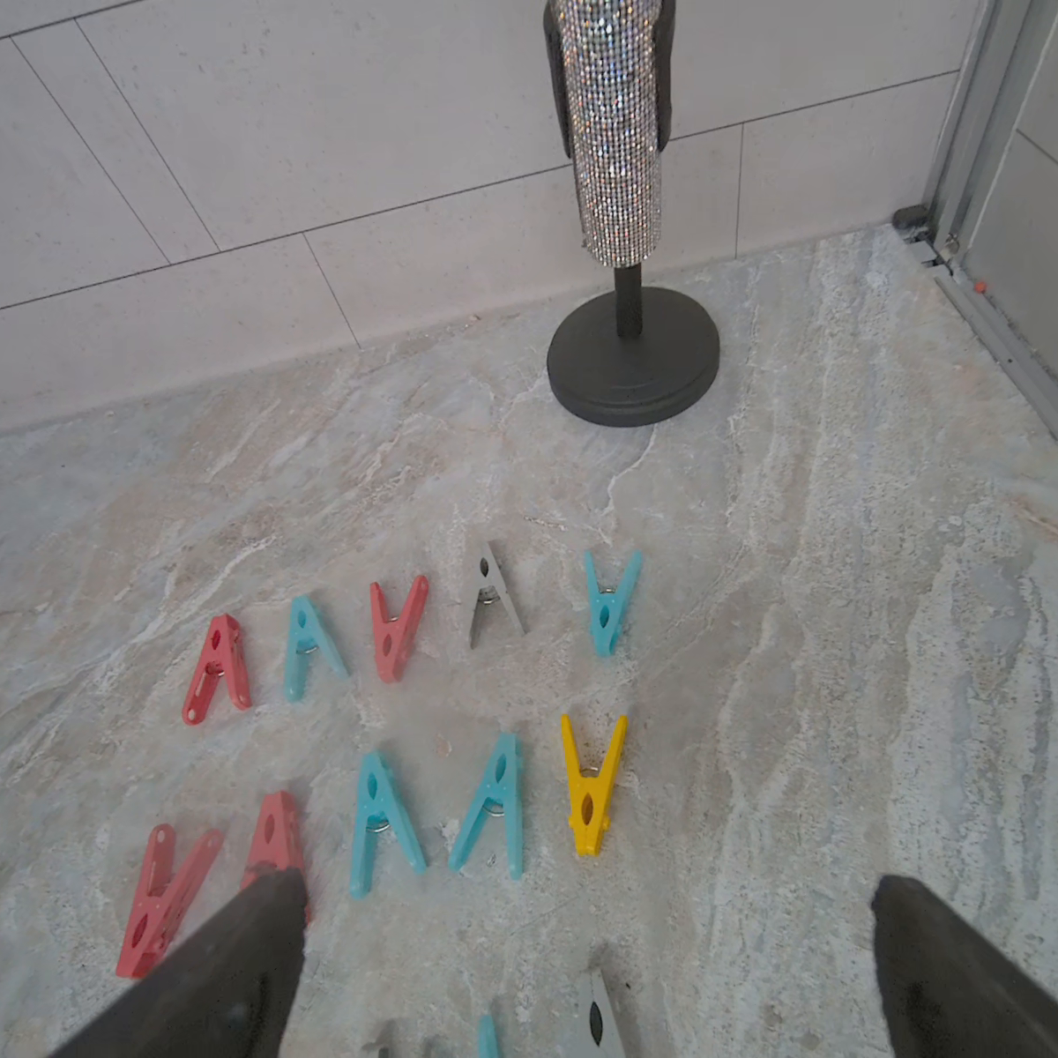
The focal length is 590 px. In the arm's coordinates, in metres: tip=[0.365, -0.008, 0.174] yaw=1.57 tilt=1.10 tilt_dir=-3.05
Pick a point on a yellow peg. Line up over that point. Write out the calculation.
Yellow peg: at (591, 786)
Going straight down, the gripper lands at: (661, 969)
Gap right in the image ≈ -0.024 m
Gap up in the image ≈ 0.059 m
Image right, in the arm's axes = (cos(yaw), sin(yaw)) = (cos(1.57), sin(1.57)) = (0.001, 1.000)
Image up, in the arm's axes = (-sin(yaw), cos(yaw)) = (-1.000, 0.001)
Move = gap right · image right + gap up · image up = -0.024 · (0.001, 1.000) + 0.059 · (-1.000, 0.001) = (-0.059, -0.024) m
Goal = tip + move = (0.365, -0.008) + (-0.059, -0.024) = (0.306, -0.032) m
Length of the move = √((-0.059)² + (-0.024)²) = 0.064 m
Lined up already (within 0.02 m)? 0.064 ≥ 0.02, so no
